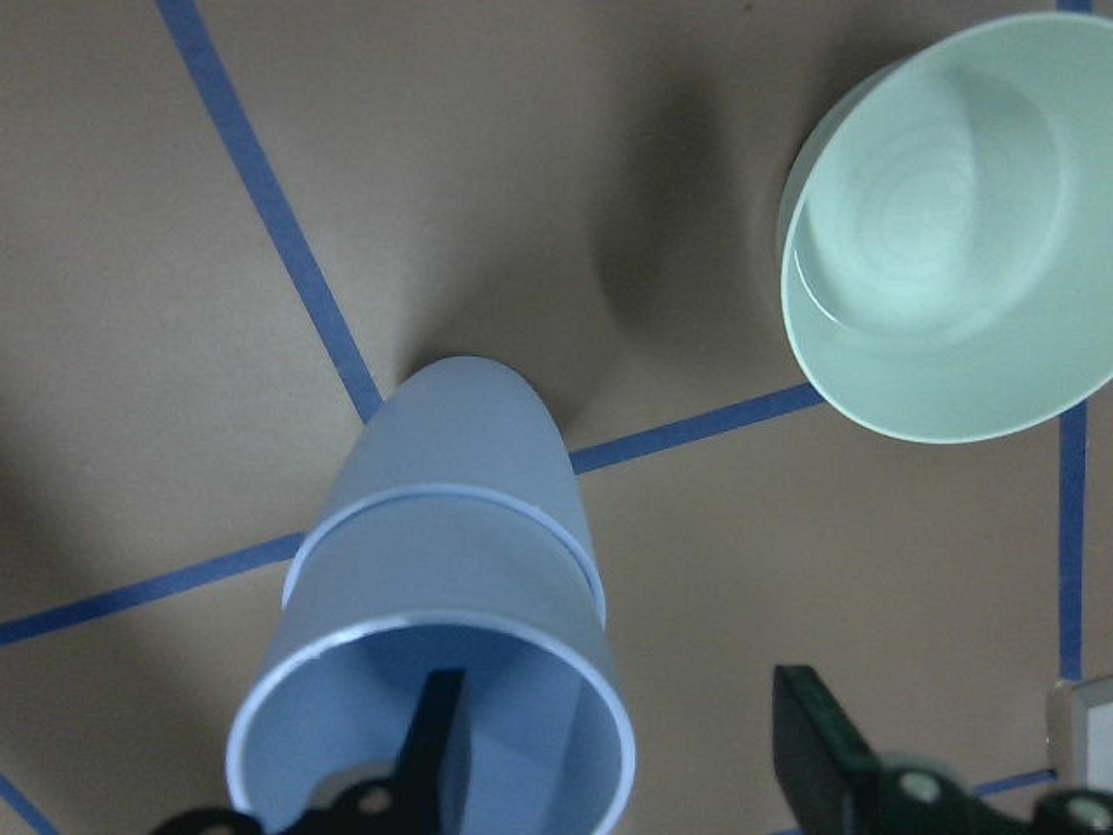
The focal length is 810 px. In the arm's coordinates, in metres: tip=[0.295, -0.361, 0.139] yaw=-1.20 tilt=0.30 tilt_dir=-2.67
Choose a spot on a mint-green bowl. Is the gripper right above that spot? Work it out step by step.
Mint-green bowl: at (948, 199)
Spot straight below the gripper: (619, 708)
Offset right in the picture ~ 0.118 m
Offset up in the picture ~ 0.077 m
Picture right, in the arm's axes = (cos(yaw), sin(yaw)) = (cos(-1.20), sin(-1.20)) = (0.362, -0.932)
Picture up, in the arm's axes = (-sin(yaw), cos(yaw)) = (0.932, 0.362)
Move = offset right * picture right + offset up * picture up = 0.118 * (0.362, -0.932) + 0.077 * (0.932, 0.362) = (0.114, -0.082) m
New position = tip + move = (0.295, -0.361) + (0.114, -0.082) = (0.409, -0.443) m
Length of the move = sqrt(0.114**2 + (-0.082)**2) = 0.140 m
Lined up (within 0.02 m)? 0.140 >= 0.02, so no
